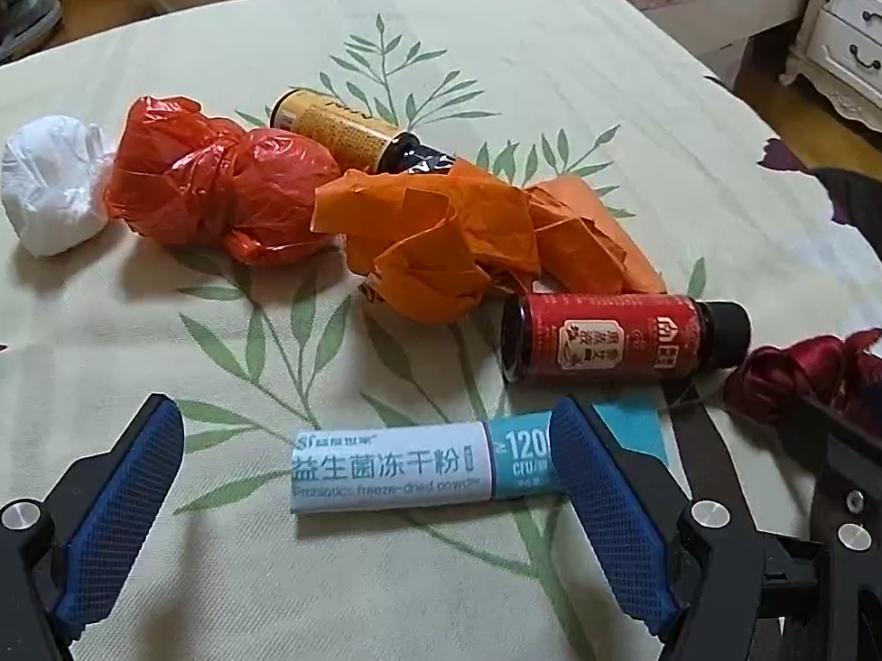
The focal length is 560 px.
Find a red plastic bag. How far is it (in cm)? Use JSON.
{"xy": [193, 178], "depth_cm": 15.5}
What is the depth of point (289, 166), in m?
0.16
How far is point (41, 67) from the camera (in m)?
0.29
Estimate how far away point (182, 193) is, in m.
0.15
